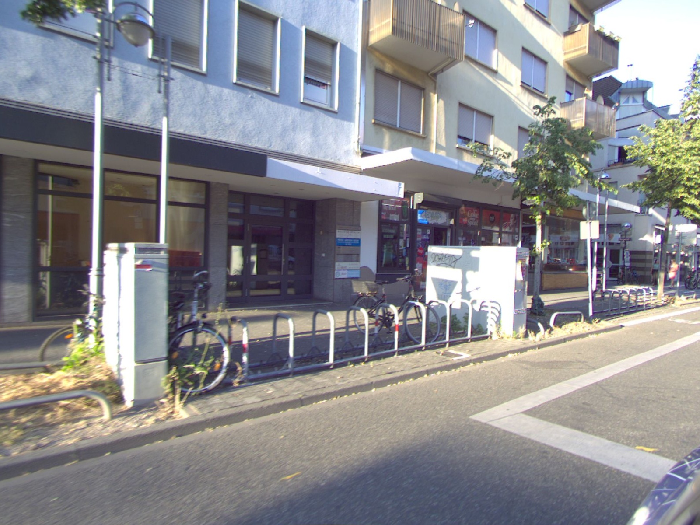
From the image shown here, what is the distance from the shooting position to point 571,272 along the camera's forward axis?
20.5 meters

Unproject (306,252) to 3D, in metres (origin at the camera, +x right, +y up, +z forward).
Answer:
(-1.28, 0.28, 12.75)

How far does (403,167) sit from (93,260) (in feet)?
29.7

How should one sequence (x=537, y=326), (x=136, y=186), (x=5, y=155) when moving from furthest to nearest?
1. (x=136, y=186)
2. (x=537, y=326)
3. (x=5, y=155)

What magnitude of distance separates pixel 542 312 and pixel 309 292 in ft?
20.5

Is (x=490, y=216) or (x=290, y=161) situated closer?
(x=290, y=161)

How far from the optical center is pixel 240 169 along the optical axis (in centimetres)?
785

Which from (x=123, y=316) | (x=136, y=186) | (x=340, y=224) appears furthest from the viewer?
(x=136, y=186)

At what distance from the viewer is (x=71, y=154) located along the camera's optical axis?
676 centimetres

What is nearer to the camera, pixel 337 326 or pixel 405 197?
pixel 337 326

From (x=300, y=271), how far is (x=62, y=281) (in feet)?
21.4

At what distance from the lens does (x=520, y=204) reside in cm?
1757

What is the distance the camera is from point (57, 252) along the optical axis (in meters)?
11.4

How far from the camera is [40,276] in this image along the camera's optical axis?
7.36 meters

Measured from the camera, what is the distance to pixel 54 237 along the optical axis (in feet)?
37.3

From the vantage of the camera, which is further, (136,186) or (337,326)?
(136,186)

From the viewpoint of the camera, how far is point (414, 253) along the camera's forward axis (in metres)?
13.6

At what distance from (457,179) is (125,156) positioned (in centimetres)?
1005

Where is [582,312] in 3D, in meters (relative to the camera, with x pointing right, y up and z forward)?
(6.15, -1.28, 11.79)

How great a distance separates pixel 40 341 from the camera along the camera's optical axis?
603cm

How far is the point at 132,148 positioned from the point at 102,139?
3.56ft

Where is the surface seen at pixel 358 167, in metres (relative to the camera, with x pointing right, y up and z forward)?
(0.22, 2.49, 11.90)

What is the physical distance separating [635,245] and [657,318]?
20183mm
